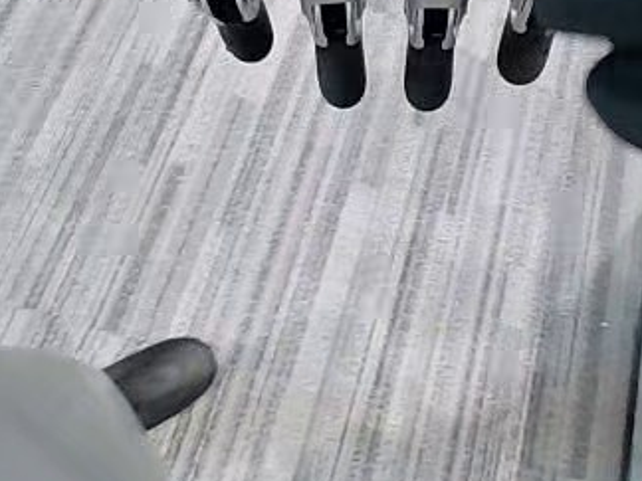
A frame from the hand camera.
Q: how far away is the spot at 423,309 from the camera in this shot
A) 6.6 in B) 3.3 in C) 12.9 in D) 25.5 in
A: D
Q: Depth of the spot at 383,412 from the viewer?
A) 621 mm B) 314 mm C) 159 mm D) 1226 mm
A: A
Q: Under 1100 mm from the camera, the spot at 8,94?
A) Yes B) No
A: A
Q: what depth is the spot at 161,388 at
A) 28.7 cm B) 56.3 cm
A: B
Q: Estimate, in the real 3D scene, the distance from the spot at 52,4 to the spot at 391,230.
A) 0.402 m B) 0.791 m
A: A
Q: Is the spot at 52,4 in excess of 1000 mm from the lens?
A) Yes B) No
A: B
